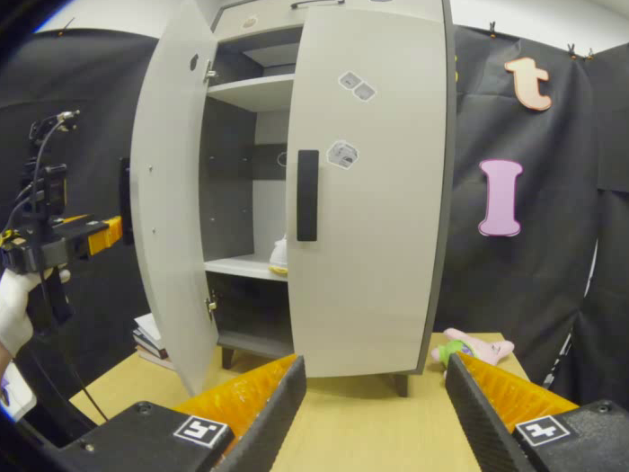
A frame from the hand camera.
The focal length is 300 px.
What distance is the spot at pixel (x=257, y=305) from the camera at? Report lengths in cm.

83.0

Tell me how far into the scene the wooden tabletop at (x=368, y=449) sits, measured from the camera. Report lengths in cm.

39.4

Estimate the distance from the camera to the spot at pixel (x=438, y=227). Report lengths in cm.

44.6

